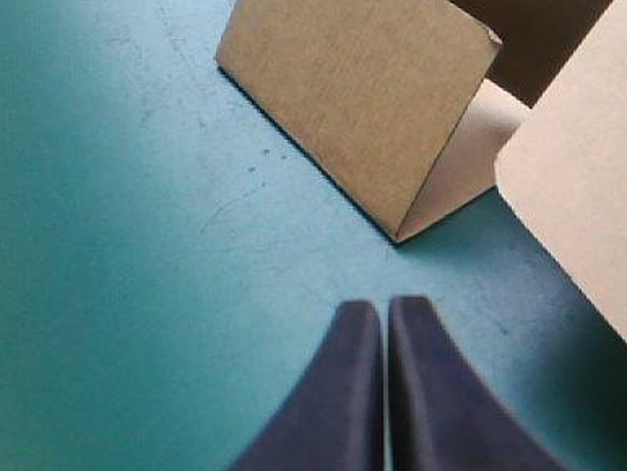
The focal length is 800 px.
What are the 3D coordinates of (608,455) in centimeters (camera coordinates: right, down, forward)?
(10.1, 7.5, 27.9)

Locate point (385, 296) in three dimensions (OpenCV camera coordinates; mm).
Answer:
(30, 25, 337)

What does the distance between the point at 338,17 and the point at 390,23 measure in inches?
1.38

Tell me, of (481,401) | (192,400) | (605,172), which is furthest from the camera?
(192,400)

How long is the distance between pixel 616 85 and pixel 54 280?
0.26 m

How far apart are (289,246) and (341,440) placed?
0.927 feet

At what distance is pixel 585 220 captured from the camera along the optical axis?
0.783 feet

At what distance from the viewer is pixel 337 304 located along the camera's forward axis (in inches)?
13.33

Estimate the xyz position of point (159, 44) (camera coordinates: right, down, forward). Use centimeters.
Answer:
(-9.2, -11.5, 48.4)

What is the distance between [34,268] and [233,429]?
13.3cm

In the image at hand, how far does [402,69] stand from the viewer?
34.8 centimetres

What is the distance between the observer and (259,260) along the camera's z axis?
0.36 meters

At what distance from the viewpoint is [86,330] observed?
0.35 meters

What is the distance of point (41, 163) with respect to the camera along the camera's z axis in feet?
1.41

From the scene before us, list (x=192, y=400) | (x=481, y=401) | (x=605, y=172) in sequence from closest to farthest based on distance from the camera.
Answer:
(x=481, y=401) < (x=605, y=172) < (x=192, y=400)

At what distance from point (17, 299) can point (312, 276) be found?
132 mm

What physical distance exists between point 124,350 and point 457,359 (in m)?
0.27

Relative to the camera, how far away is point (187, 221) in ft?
1.26

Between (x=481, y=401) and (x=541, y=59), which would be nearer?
(x=481, y=401)

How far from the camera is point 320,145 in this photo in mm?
387

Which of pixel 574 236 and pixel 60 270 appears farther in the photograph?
pixel 60 270

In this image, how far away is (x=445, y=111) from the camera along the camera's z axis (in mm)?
330

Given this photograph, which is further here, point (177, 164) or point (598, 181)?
point (177, 164)
